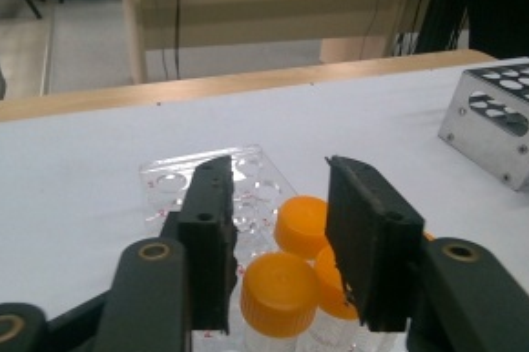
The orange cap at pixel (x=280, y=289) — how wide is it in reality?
0.7 in
